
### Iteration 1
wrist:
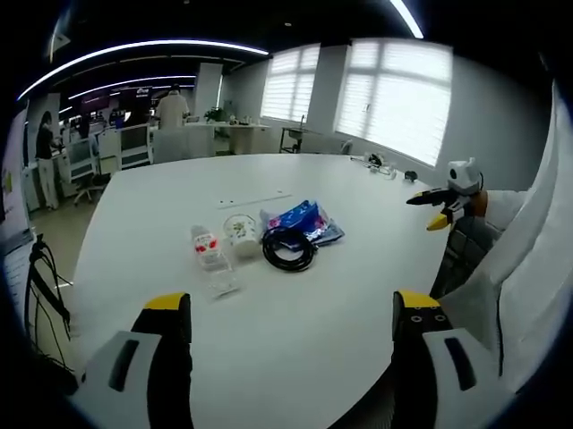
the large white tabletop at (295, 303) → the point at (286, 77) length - 4504 mm.
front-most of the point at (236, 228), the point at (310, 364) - The point at (310, 364).
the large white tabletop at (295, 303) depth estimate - 308 mm.
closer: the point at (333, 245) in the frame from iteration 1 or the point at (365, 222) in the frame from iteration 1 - The point at (333, 245) in the frame from iteration 1.

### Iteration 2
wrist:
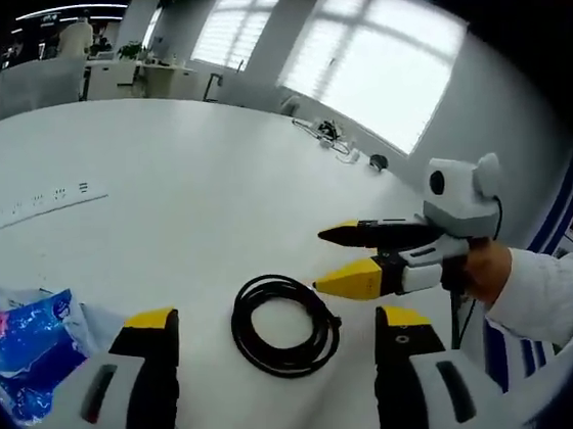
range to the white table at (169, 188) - 300 mm.
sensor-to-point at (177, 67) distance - 2177 mm.
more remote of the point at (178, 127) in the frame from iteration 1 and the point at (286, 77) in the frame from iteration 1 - The point at (286, 77) in the frame from iteration 1.
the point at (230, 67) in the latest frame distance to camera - 2663 mm.
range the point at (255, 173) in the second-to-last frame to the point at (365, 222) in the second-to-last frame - 534 mm.
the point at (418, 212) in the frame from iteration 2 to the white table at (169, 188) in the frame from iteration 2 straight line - 1032 mm.
